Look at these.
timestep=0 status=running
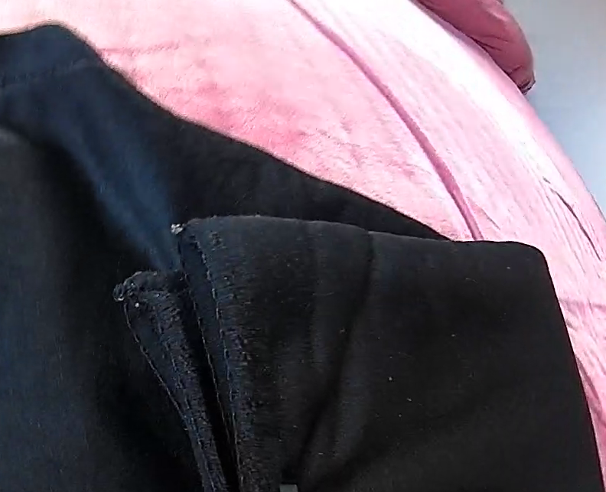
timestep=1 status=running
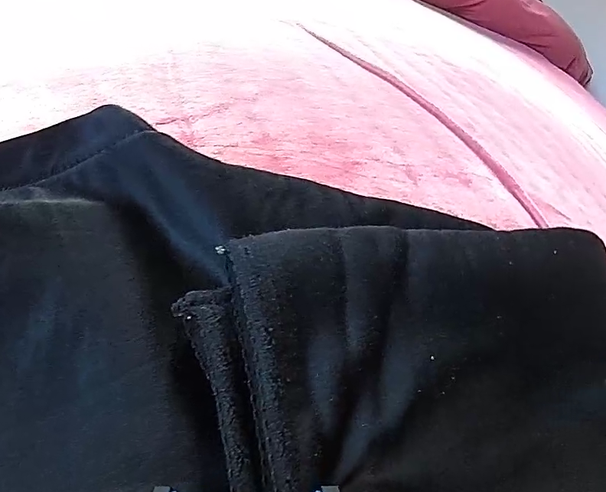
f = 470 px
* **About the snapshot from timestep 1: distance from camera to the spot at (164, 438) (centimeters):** 13.5
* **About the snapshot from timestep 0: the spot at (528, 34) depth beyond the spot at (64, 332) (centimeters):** 182.7
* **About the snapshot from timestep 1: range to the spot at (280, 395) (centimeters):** 13.3
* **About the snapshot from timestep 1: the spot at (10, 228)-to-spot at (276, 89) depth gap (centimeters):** 18.5
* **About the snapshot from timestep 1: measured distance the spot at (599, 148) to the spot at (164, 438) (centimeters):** 77.9
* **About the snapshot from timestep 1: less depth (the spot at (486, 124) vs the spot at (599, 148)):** spot at (486, 124)
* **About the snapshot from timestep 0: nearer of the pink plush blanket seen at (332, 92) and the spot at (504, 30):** pink plush blanket seen at (332, 92)
